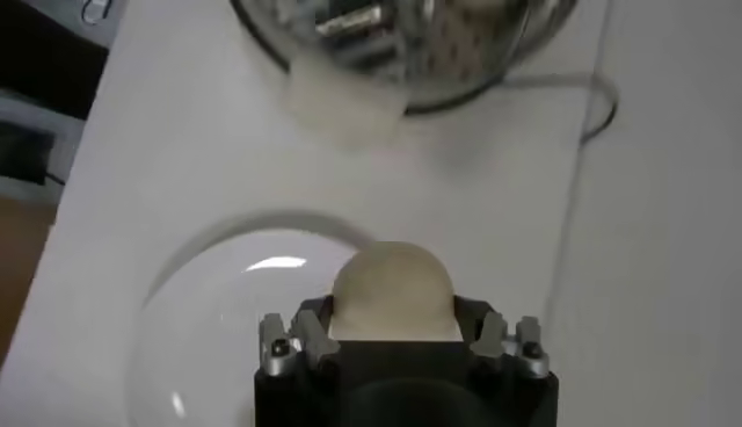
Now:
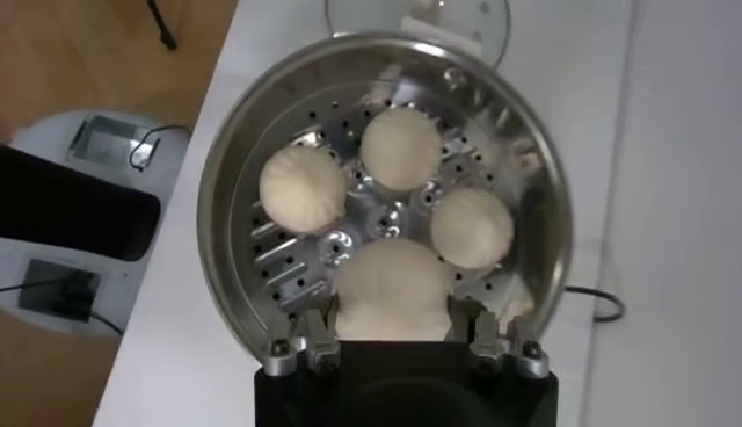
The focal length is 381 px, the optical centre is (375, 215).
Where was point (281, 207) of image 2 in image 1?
out of view
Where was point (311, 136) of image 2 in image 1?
out of view
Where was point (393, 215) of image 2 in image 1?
out of view
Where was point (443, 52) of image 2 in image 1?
out of view
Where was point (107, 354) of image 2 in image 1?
hidden
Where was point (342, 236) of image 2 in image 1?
out of view
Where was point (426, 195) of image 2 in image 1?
out of view
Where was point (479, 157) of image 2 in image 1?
out of view
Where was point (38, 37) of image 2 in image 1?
out of view
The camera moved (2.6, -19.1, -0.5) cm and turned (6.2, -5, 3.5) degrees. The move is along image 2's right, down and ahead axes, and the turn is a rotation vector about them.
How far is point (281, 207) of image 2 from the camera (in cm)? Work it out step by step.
In image 1: out of view, so can't triangulate
Depth by eye ≈ 31.3 cm
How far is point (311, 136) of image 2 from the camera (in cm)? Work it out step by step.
In image 1: out of view, so can't triangulate
Depth by eye ≈ 36.8 cm
